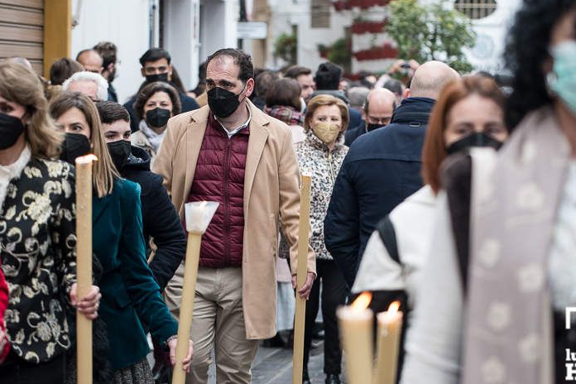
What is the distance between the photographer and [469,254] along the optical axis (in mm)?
2549

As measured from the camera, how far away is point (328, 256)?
8917mm

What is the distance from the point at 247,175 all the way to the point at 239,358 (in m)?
0.96

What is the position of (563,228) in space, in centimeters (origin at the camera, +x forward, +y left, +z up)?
(252, -54, -7)

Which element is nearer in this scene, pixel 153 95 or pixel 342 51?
pixel 153 95

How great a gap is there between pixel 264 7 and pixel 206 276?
3825 cm

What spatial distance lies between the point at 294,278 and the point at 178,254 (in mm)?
945

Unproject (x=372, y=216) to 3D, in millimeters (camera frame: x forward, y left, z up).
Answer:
(6000, -392, -113)

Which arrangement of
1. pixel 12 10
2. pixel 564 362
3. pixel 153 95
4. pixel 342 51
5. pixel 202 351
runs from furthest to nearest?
pixel 342 51 → pixel 12 10 → pixel 153 95 → pixel 202 351 → pixel 564 362

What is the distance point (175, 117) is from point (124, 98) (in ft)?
28.6

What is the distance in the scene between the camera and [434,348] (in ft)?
8.58

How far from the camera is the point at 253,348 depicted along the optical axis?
686 centimetres

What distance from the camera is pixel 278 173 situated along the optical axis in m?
6.90

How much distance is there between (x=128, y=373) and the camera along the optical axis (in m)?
5.23

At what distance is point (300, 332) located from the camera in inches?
238

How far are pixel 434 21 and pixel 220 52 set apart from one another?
18.7m

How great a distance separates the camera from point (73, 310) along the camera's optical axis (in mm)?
4824

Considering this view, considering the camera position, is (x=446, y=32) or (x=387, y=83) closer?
(x=387, y=83)

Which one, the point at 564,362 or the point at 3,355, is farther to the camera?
the point at 3,355

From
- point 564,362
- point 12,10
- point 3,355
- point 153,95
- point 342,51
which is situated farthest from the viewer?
point 342,51

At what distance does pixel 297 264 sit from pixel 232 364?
82 centimetres

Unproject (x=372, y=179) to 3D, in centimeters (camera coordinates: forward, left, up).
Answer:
(597, -39, 6)

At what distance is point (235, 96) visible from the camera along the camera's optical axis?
6808 millimetres
